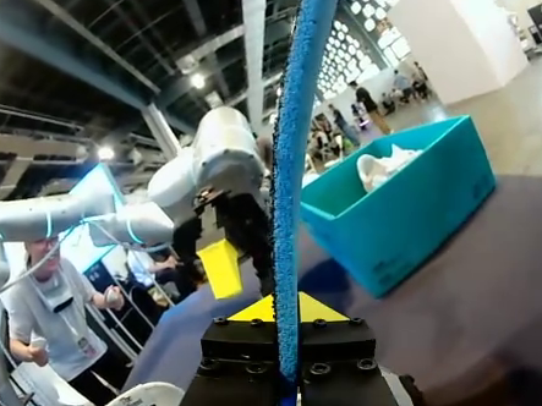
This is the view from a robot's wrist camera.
i need the depth for the spot at (193,51)
In m, please. Number only.
5.54

depth from camera for the spot at (137,234)
In m, please. Number only.
0.53

From the camera, how far is the spot at (471,308)? In m, please. Number only.
0.19

does the spot at (434,126) sit closer to the lens than the spot at (149,164) does
Reply YES or NO.
YES

How far is the spot at (434,126) from the spot at (149,164)? In m, please. Number only.
8.05

Looking at this photo, what's the depth of the spot at (159,3)? In m, please. Number only.
3.70

Depth reading at the spot at (126,127)? In m, please. Number only.
6.18

